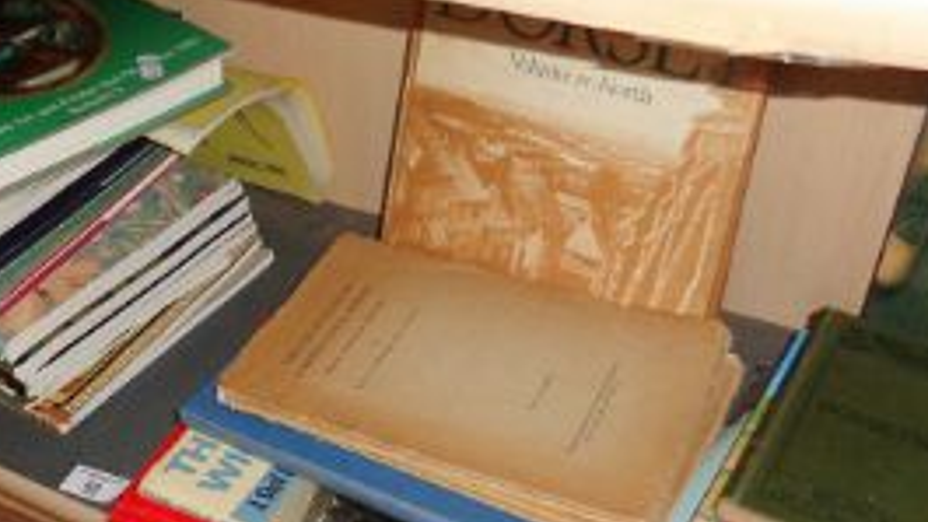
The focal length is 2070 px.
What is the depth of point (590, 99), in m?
0.941
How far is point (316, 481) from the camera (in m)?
0.911
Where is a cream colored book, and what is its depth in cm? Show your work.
Position in the image: (495, 387)
Edges: (257, 334), (712, 436)
Apparent size = sqrt((712 - 257)^2 + (436 - 334)^2) = 466 px
Real size ≈ 20.5 cm
Depth = focal length * real size / apparent size = 2070 * 20.5 / 466 = 91.1 cm
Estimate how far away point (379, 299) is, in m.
0.955
